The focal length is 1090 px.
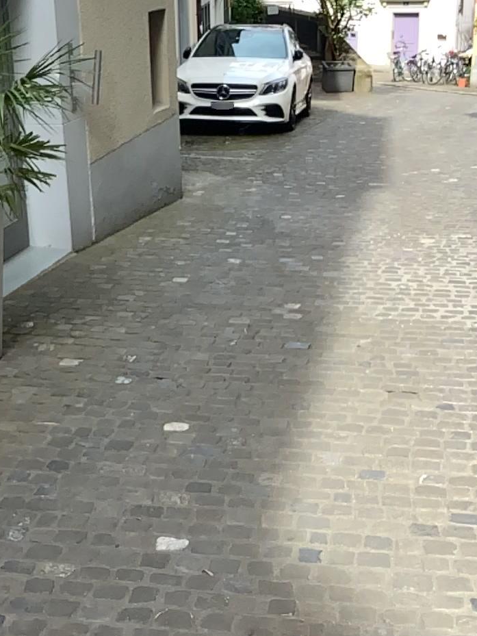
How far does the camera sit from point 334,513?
3367 millimetres

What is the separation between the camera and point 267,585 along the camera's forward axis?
2945mm

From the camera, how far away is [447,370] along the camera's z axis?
4.62 meters

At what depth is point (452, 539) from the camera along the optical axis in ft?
10.5

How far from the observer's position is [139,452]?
3.81 metres

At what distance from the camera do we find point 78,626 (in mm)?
2734

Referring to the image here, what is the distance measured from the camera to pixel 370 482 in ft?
11.7

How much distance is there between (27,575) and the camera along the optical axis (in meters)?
2.97
